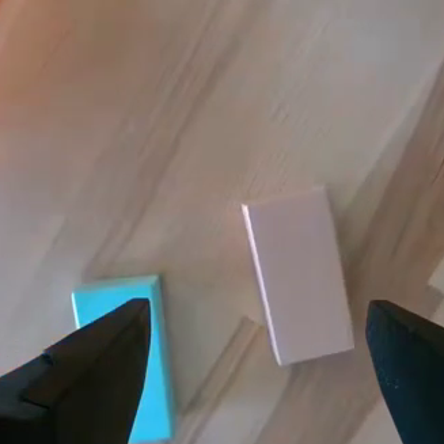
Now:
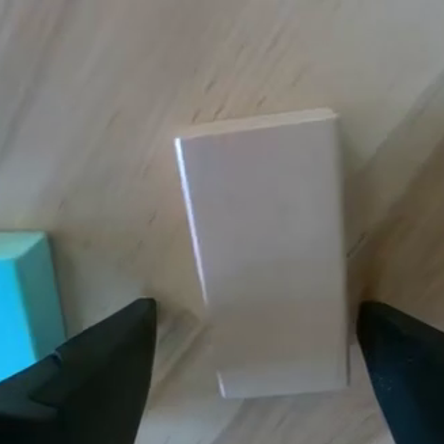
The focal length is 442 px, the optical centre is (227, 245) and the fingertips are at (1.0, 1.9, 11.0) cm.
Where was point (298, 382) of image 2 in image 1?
[326, 345]
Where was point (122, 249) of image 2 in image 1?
[206, 280]
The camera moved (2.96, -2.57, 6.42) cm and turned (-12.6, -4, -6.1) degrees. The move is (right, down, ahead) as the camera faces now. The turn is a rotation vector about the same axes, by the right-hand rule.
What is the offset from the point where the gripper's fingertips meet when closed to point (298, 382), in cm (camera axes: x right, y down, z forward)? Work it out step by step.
In image 1: (326, 345)
Lens distortion: small
Without the rotation = (326, 345) rotated by (12.6, 4, 6.1) degrees = (350, 259)
Shift in y = 259 - 382 = -123 px
Pixels from centre = 259 - 245 = 14 px
Depth = (focal length · move down - pixels from centre · move ahead) / shift = (442 · (-2.57) - 14 · 6.42) / (-123) = (-1135.94 - 89.88) / (-123) = -1225.82 / (-123) = 10.0 cm
Right of the camera = (x - centre x) · depth / focal length = (298 - 227) · 10.0 / 442 = 1.6 cm
Down from the camera = (y - centre y) · depth / focal length = (382 - 245) · 10.0 / 442 = 3.1 cm
From the fingertips = (right, down, depth) - fingertips = (1.6, 3.1, 10.0) - (1.0, 1.9, 11.0) = (0.6, 1.2, -1.0) cm
If I closed now, would that point be between the fingertips? yes
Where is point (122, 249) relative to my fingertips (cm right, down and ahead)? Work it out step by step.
In image 1: (206, 280)
Lens distortion: small
Without the rotation = (206, 280) rotated by (12.6, 4, 6.1) degrees = (238, 182)
Shift in x = 238 - 122 = 116 px
Pixels from centre = 238 - 227 = 11 px
Depth = (focal length · move right - pixels from centre · move ahead) / shift = (442 · 2.96 - 11 · 6.42) / 116 = (1308.32 - 70.62) / 116 = 1237.7 / 116 = 10.7 cm
Right of the camera = (x - centre x) · depth / focal length = (122 - 227) · 10.7 / 442 = -2.5 cm
Down from the camera = (y - centre y) · depth / focal length = (249 - 245) · 10.7 / 442 = 0.1 cm
From the fingertips = (right, down, depth) - fingertips = (-2.5, 0.1, 10.7) - (1.0, 1.9, 11.0) = (-3.5, -1.8, -0.3) cm
If I closed now, would that point be between the fingertips? no
